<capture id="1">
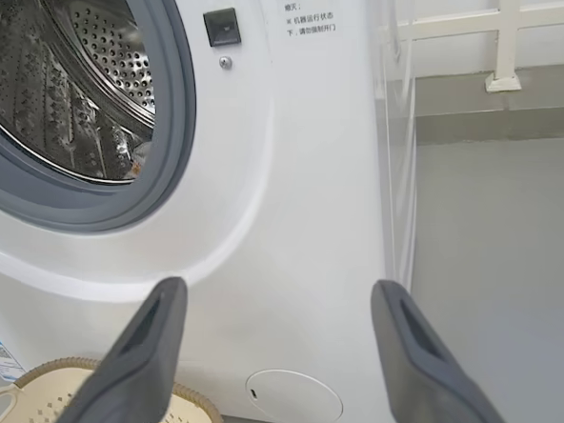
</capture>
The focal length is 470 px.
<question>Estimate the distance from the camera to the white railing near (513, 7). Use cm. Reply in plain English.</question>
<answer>The camera is separated from the white railing near (513, 7) by 96.2 cm.</answer>
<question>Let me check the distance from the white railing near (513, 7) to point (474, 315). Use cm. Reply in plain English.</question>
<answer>The distance of the white railing near (513, 7) from point (474, 315) is about 67.8 cm.</answer>
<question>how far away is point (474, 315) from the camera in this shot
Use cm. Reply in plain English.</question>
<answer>The camera depth at point (474, 315) is 64.7 cm.</answer>
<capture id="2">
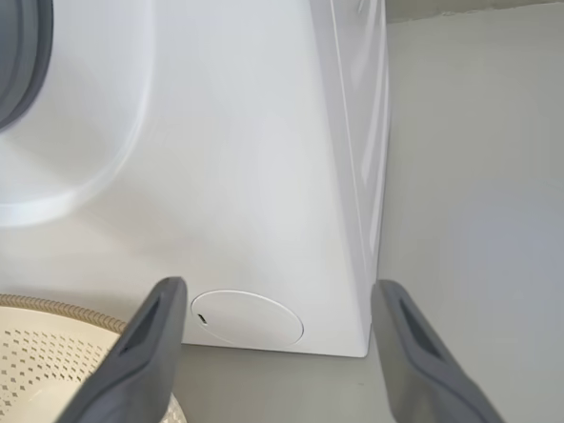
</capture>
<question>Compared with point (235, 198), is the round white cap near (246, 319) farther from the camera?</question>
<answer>Yes</answer>
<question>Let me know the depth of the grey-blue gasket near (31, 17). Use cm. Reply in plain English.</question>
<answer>Measured from the camera, the grey-blue gasket near (31, 17) is 25.7 cm away.</answer>
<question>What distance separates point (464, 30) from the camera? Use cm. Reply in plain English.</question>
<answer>The depth of point (464, 30) is 86.7 cm.</answer>
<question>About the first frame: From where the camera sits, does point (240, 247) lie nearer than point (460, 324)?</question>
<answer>Yes</answer>
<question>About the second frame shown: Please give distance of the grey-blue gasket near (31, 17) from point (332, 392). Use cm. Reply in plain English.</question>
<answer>The grey-blue gasket near (31, 17) and point (332, 392) sit about 39.2 cm from each other.</answer>
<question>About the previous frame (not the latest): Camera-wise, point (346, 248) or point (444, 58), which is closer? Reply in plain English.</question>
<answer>Checking point (346, 248) against point (444, 58), the one with less depth is point (346, 248).</answer>
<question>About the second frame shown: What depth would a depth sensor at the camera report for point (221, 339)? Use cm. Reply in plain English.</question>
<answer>The distance between the lens and point (221, 339) is 46.5 cm.</answer>
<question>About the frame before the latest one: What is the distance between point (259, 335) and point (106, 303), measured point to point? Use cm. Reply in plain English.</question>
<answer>A straight line from point (259, 335) to point (106, 303) would be 16.8 cm long.</answer>
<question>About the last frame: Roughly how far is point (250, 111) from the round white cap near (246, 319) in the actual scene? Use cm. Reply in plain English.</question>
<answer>Going straight from point (250, 111) to the round white cap near (246, 319) covers 22.7 cm.</answer>
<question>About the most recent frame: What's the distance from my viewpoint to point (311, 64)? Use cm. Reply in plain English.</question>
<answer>The distance from the camera to point (311, 64) is 22.9 cm.</answer>
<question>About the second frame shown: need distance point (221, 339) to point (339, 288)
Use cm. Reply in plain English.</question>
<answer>As the crow flies, point (221, 339) to point (339, 288) is 16.3 cm.</answer>
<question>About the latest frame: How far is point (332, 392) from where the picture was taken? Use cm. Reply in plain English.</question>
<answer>The camera is separated from point (332, 392) by 44.8 cm.</answer>
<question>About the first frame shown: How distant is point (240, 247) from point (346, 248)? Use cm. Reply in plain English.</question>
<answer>The real-world distance between point (346, 248) and point (240, 247) is approximately 8.8 cm.</answer>
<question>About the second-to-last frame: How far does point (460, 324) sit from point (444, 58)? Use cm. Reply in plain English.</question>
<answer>The segment joining point (444, 58) and point (460, 324) has a length of 70.0 cm.</answer>
